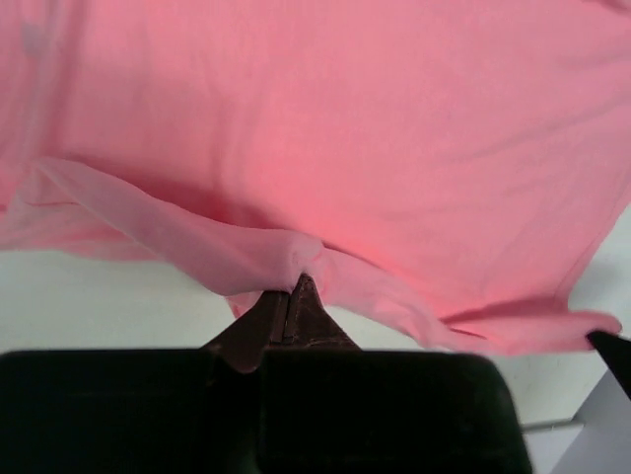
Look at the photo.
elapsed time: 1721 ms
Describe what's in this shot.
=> A wrist or gripper camera view of pink fabric on a pale surface, with dark gripper fingers at the bottom pinching its edge.
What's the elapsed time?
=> 1721 ms
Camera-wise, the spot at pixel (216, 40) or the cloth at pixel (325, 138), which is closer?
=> the spot at pixel (216, 40)
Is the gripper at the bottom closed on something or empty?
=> It's closed on the edge of the fabric.
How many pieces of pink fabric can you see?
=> Just one
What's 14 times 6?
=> 14 times 6 is 84.
